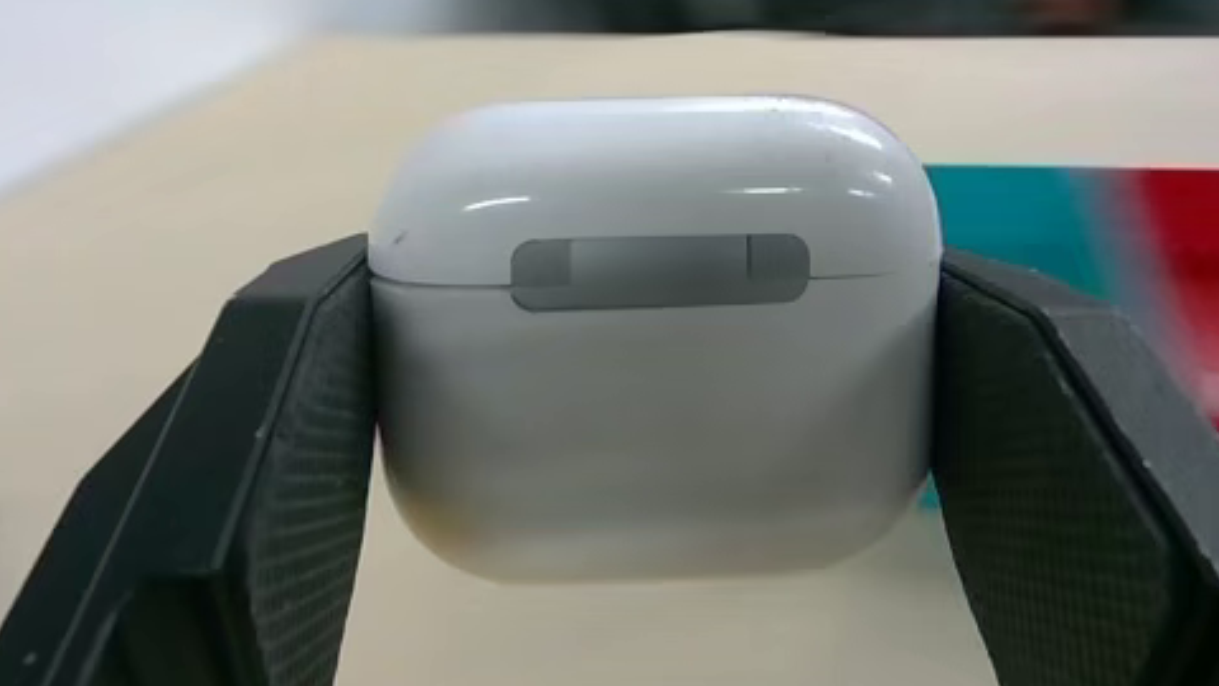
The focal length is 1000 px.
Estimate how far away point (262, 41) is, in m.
0.79
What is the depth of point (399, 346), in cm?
8.9
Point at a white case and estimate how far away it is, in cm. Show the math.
Pixel: (653, 334)
Endpoints: (379, 346), (932, 331)
Size in pixels = √((932 − 379)² + (346 − 331)²) = 553 px
True size ≈ 4.9 cm
Depth = focal length × true size ÷ size in pixels = 1000 × 4.9 ÷ 553 = 8.9 cm
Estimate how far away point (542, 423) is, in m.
0.09
